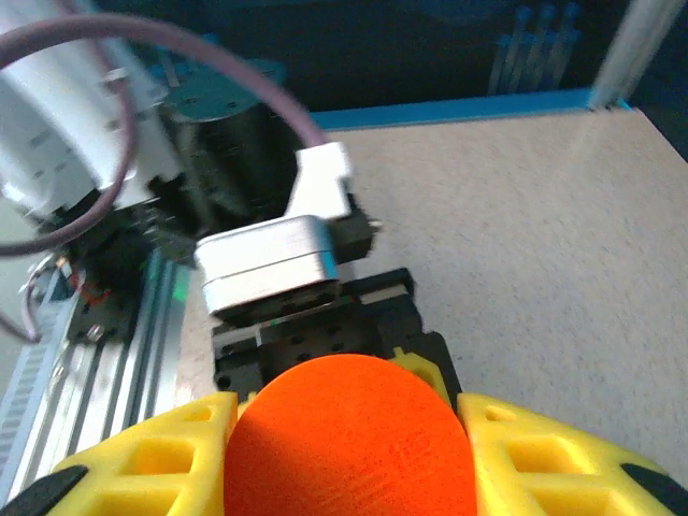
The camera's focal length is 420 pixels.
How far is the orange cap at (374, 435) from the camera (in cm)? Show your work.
Actual size ≈ 4.1 cm
Edges: (231, 435), (466, 435)
Size in pixels = 466 - 231 = 235 px
Distance from the camera = focal length · actual size / size in pixels = 420 · 4.1 / 235 = 7.3 cm
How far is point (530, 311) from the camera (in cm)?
46.9
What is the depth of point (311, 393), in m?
0.077
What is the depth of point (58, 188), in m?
0.367
